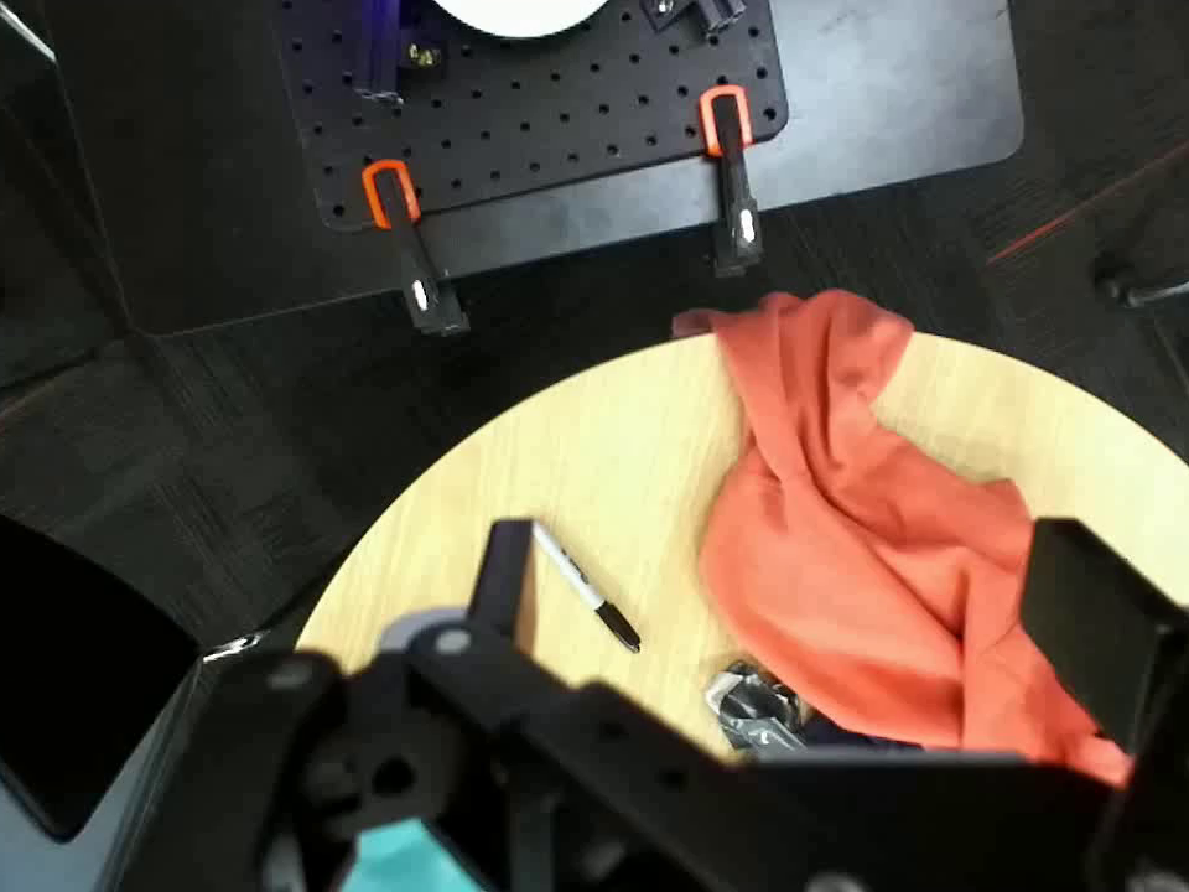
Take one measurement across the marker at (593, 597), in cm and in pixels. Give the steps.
Actual size ~ 13.5 cm
Endpoints: (533, 528), (639, 650)
Size in the image = sqrt((639 - 533)**2 + (650 - 528)**2) = 162 px
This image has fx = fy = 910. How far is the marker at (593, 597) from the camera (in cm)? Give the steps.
Depth = focal length * actual size / size in the image = 910 * 13.5 / 162 = 75.8 cm
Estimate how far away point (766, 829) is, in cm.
7.5
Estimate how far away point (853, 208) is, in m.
1.512
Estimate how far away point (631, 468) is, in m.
0.720
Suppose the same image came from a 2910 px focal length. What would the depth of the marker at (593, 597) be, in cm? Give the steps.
Depth = focal length * actual size / size in the image = 2910 * 13.5 / 162 = 242.5 cm
